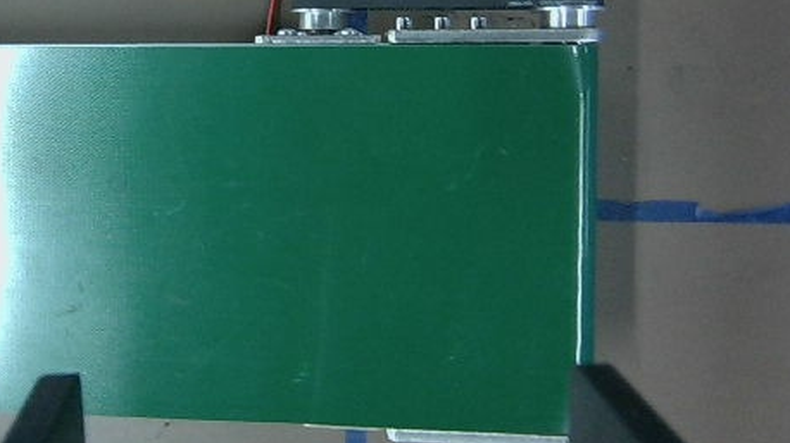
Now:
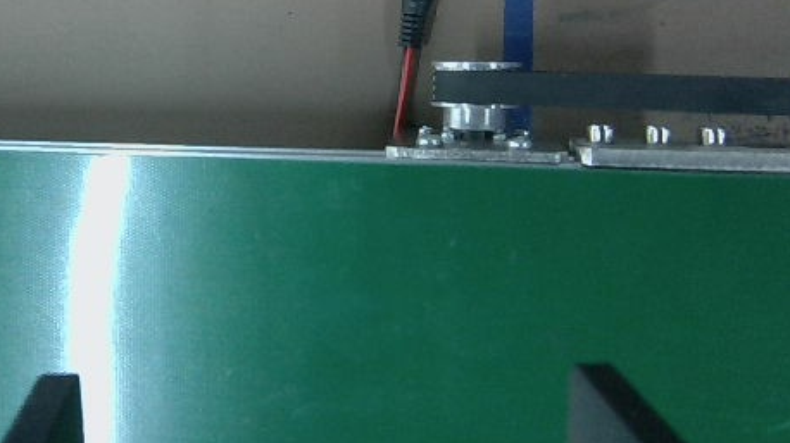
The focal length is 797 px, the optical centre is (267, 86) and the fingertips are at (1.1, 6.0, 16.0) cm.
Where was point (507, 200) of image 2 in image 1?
[339, 70]
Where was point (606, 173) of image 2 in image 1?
[404, 47]
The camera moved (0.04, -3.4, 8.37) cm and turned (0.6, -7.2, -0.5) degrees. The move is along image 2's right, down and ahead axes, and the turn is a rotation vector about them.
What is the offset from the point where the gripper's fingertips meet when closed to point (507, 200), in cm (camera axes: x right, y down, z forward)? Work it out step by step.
Match in image 1: (339, 70)
Lens distortion: small
Without the rotation = (339, 70) rotated by (-0.6, 7.2, 0.5) degrees = (442, 79)
Parallax in y = 79 − 200 = -121 px
Pixels from centre = 79 − 86 = -7 px
Depth = (focal length × move down − pixels from centre × move ahead) / parallax = (797 × (-3.4) − (-7) × 8.37) / (-121) = (-2709.8 − (-58.59)) / (-121) = -2651.21 / (-121) = 21.9 cm
Right of the camera = (x − centre x) × depth / focal length = (507 − 267) × 21.9 / 797 = 6.6 cm
Down from the camera = (y − centre y) × depth / focal length = (200 − 86) × 21.9 / 797 = 3.1 cm
From the fingertips = (right, down, depth) − fingertips = (6.6, 3.1, 21.9) − (1.1, 6.0, 16.0) = (5.5, -2.9, 5.9) cm
Between the fingers? no
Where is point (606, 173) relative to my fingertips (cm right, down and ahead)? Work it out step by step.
Match in image 1: (404, 47)
Lens distortion: small
Without the rotation = (404, 47) rotated by (-0.6, 7.2, 0.5) degrees = (510, 56)
Parallax in y = 56 − 173 = -117 px
Pixels from centre = 56 − 86 = -30 px
Depth = (focal length × move down − pixels from centre × move ahead) / parallax = (797 × (-3.4) − (-30) × 8.37) / (-117) = (-2709.8 − (-251.1)) / (-117) = -2458.7 / (-117) = 21.0 cm
Right of the camera = (x − centre x) × depth / focal length = (606 − 267) × 21.0 / 797 = 8.9 cm
Down from the camera = (y − centre y) × depth / focal length = (173 − 86) × 21.0 / 797 = 2.3 cm
From the fingertips = (right, down, depth) − fingertips = (8.9, 2.3, 21.0) − (1.1, 6.0, 16.0) = (7.8, -3.7, 5.0) cm
Between the fingers? no
